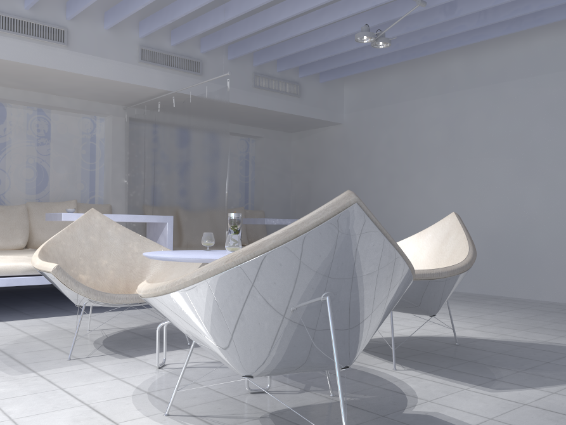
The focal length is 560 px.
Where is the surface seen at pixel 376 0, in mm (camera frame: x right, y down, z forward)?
(748, -1698, 4568)

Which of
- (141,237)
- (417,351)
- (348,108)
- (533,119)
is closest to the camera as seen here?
(417,351)

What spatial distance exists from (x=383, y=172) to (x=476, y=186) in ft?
4.04

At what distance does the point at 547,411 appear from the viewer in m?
2.06

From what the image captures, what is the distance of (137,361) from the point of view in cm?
269

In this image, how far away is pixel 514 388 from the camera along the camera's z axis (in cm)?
235

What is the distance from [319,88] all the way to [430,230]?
408cm

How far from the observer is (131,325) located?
3662 millimetres

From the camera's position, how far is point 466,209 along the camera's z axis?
5.96m

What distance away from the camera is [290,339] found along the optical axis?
162cm

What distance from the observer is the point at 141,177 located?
599 centimetres

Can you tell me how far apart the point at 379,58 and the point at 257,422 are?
5.19 m

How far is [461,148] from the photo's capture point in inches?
237

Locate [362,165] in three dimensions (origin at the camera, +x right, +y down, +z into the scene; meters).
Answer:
(0.99, -0.59, 7.04)

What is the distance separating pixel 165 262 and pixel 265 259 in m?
2.02

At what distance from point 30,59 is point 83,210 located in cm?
174

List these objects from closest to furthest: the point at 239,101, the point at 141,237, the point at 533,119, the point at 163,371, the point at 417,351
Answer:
the point at 163,371 → the point at 417,351 → the point at 141,237 → the point at 533,119 → the point at 239,101

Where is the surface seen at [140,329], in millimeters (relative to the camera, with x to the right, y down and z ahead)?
(-900, 738, 3513)

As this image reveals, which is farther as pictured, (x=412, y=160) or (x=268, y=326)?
(x=412, y=160)

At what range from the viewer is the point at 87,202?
6260mm

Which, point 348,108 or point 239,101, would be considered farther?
point 348,108

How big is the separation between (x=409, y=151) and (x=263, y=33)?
2.16 meters

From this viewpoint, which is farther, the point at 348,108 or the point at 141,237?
the point at 348,108
